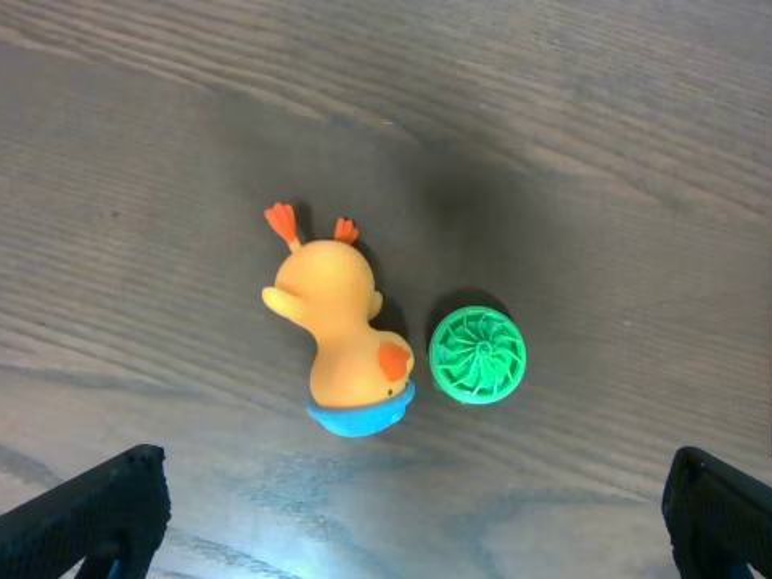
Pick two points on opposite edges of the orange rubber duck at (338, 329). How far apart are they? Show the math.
True size ≈ 12.4 cm
Edges: (286, 205), (380, 429)
Apparent size = √((380 - 286)² + (429 - 205)²) = 243 px
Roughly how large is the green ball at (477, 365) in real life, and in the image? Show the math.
True size ≈ 5.1 cm
Edges: (477, 306), (477, 402)
Apparent size = 402 - 306 = 96 px
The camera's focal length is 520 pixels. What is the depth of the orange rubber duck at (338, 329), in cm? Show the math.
Distance from the camera = focal length · true size / apparent size = 520 · 12.4 / 243 = 26.5 cm
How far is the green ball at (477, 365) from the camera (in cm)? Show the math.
Distance from the camera = focal length · true size / apparent size = 520 · 5.1 / 96 = 27.6 cm
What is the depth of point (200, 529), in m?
0.27
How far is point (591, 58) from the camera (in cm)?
36.1
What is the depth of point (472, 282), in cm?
31.2
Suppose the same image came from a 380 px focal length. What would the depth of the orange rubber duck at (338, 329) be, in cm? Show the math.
Distance from the camera = focal length · true size / apparent size = 380 · 12.4 / 243 = 19.4 cm
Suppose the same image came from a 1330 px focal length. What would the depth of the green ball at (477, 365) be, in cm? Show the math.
Distance from the camera = focal length · true size / apparent size = 1330 · 5.1 / 96 = 70.7 cm
